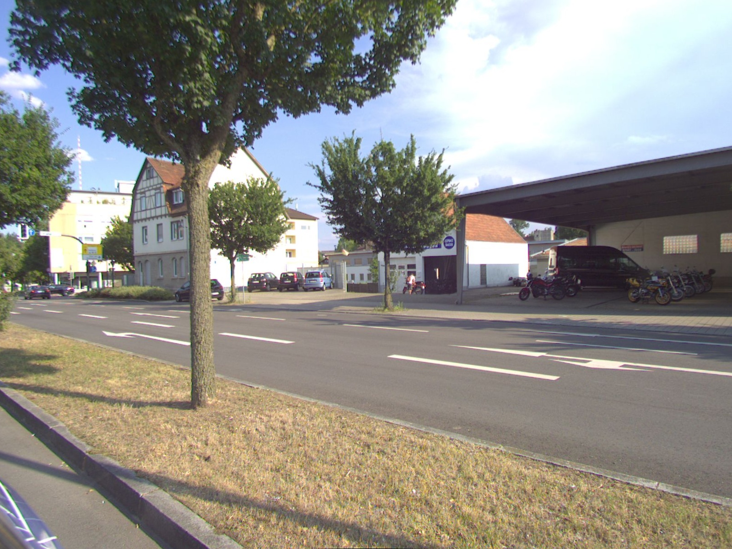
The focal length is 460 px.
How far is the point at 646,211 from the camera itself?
2604cm

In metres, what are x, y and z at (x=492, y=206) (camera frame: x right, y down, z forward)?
(6.46, -3.38, 23.09)

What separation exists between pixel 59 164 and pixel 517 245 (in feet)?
109

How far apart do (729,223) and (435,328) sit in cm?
2750

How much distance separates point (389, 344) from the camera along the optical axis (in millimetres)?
10055

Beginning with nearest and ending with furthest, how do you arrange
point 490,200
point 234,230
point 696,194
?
point 490,200 → point 696,194 → point 234,230

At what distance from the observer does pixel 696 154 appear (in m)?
14.7

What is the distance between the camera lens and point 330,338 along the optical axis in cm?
1121

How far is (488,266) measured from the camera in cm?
3430

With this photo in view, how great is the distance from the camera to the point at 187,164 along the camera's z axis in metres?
4.30

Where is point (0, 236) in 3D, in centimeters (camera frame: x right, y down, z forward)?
(-987, -100, 1247)

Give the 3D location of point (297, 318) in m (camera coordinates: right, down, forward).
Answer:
(-2.60, 1.63, 17.38)

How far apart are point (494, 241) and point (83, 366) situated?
32.1 m

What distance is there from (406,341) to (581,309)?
9.74 m

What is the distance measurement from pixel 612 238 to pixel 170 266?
35.5 m

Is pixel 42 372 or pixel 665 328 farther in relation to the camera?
pixel 665 328

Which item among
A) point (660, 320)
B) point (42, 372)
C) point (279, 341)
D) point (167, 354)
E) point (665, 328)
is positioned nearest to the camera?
point (42, 372)

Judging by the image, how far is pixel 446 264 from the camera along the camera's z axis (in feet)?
122

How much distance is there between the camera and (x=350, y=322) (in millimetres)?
15355

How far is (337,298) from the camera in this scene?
28974 mm

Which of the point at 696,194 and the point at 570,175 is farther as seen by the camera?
the point at 696,194

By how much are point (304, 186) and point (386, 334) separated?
964 centimetres

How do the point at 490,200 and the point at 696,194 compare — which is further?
the point at 696,194
